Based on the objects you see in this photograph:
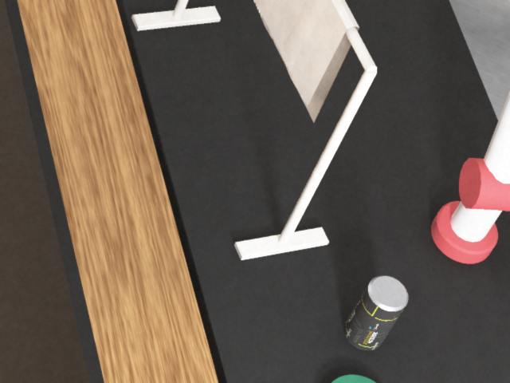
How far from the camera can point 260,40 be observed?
10.197ft

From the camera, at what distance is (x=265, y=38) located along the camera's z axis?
10.216 feet

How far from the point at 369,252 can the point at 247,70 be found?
0.408m

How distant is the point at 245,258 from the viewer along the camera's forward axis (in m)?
2.794

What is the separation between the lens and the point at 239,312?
2735 millimetres

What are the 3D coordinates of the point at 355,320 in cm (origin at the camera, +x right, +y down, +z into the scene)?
(15.7, 20.1, 272.5)

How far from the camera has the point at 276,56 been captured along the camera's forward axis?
3.096m

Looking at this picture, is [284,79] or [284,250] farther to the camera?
[284,79]

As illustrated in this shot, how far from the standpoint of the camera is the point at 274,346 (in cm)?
271.4

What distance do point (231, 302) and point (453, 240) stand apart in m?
0.412

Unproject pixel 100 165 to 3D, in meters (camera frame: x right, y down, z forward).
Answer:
(-0.355, -0.060, 4.024)

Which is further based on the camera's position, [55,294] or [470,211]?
[470,211]

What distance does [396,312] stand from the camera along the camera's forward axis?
8.785ft

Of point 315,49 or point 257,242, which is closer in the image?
point 315,49

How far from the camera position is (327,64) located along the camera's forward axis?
259.4 centimetres

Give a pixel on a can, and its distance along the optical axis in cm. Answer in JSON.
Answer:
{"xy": [376, 313], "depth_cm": 268.1}

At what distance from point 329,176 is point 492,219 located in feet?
0.939

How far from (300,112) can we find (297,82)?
1.152 feet
